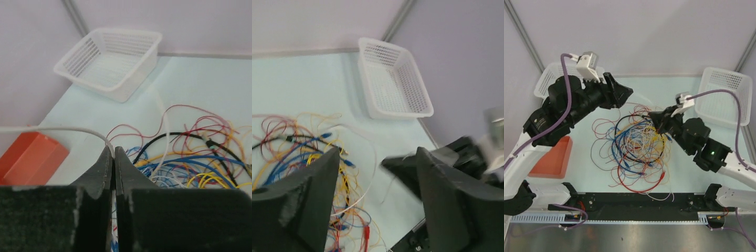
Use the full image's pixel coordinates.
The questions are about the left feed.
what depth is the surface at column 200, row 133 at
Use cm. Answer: 50.2 centimetres
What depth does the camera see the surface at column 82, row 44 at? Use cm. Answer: 80.3 centimetres
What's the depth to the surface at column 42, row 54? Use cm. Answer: 75.1 centimetres
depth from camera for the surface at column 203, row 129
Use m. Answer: 0.505 metres
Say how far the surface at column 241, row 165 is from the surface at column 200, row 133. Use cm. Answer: 11.4 centimetres
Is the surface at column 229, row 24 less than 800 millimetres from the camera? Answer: Yes
